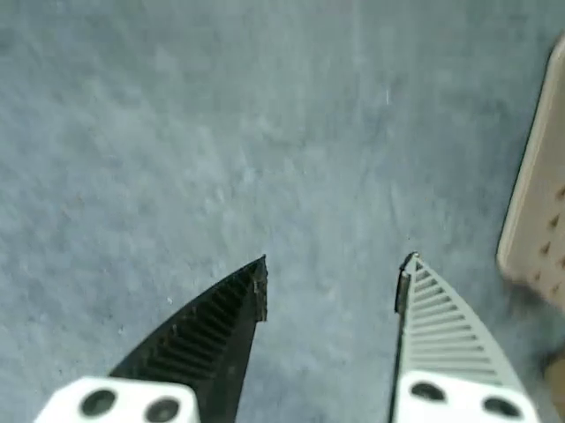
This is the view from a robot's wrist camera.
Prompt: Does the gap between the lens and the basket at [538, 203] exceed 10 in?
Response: nope

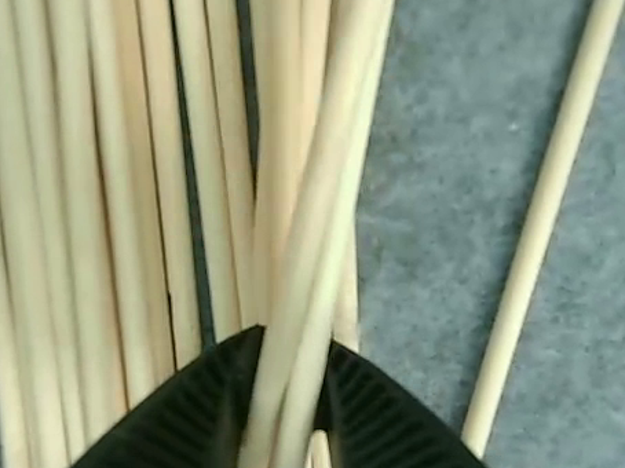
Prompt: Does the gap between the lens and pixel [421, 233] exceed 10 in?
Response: nope

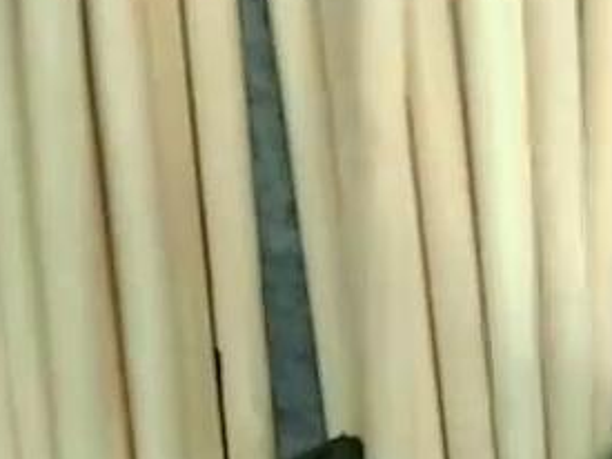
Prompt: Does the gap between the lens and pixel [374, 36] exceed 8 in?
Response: nope

